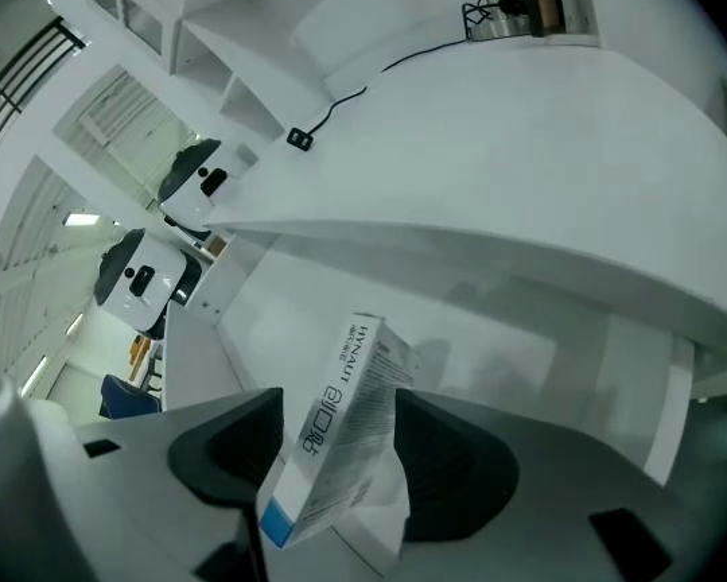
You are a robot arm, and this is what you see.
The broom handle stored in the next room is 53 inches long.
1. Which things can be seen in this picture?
Gripper fingers, printed box, open drawer, white tabletop, black cable, shelving, white and black machines, blue chair
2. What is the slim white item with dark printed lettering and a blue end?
It is a small carton labeled HYNAUT.
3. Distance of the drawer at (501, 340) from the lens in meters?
0.134
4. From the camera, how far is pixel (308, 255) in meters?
0.316
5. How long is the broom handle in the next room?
53 inches
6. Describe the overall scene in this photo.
A robot gripper with black finger pads reaches toward an open white drawer, with a narrow printed box between its fingers. A mostly bare white tabletop with a black cable sits above the drawer. In the background are white shelving, two white and black machines and a bright interior.
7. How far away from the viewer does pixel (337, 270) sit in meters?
0.262
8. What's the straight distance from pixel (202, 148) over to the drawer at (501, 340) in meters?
1.350
